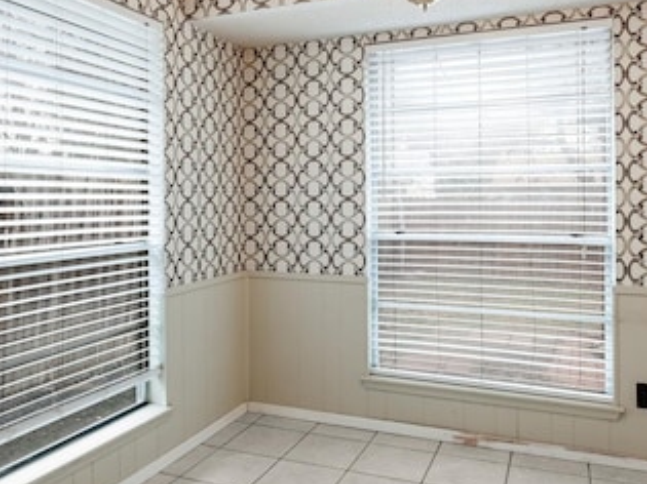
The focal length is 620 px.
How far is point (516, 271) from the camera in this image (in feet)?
11.2

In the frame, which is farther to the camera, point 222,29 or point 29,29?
point 222,29

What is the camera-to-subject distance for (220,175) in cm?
371

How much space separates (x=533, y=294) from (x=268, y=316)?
64.0 inches

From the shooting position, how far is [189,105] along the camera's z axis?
337cm

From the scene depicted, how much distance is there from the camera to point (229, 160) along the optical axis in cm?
380

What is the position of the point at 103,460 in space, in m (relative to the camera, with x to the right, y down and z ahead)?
(-0.99, 0.98, 2.82)

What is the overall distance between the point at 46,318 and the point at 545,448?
2.60 meters

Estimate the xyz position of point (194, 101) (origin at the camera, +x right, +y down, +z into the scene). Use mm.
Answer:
(-726, -791, 3405)

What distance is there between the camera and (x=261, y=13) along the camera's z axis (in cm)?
315

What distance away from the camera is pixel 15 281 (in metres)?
2.42

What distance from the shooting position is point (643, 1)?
304cm

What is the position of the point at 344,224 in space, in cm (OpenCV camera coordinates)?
(12, -11, 376)

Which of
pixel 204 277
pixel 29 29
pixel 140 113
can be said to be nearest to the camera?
pixel 29 29

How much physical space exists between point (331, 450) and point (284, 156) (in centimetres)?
175

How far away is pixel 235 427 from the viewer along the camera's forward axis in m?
3.79

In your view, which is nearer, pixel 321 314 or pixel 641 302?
pixel 641 302

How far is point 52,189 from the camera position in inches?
100

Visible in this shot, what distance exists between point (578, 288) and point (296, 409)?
1.84 metres

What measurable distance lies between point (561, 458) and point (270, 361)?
69.8 inches

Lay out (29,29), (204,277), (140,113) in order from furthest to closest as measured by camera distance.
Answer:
(204,277) > (140,113) > (29,29)

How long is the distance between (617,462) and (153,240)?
104 inches
